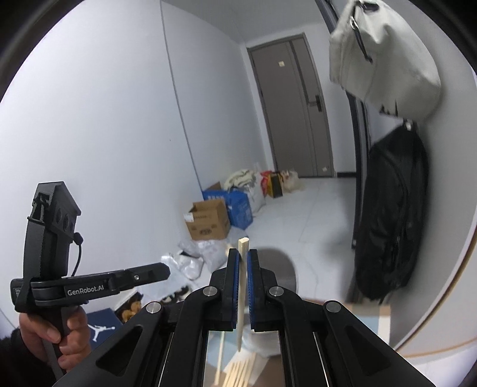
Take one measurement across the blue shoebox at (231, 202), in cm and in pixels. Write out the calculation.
Real size ≈ 45.6 cm
Edge pixels: (213, 185), (252, 222)
Apparent size = √((252 − 213)² + (222 − 185)²) = 54 px
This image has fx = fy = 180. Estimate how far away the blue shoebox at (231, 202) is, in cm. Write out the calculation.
Distance from the camera = focal length × real size ÷ apparent size = 180 × 45.6 ÷ 54 = 152.0 cm
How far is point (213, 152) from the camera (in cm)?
156.1
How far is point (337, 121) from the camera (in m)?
1.860
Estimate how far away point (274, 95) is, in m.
2.108
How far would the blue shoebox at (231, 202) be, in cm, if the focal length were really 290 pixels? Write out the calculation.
Distance from the camera = focal length × real size ÷ apparent size = 290 × 45.6 ÷ 54 = 244.9 cm
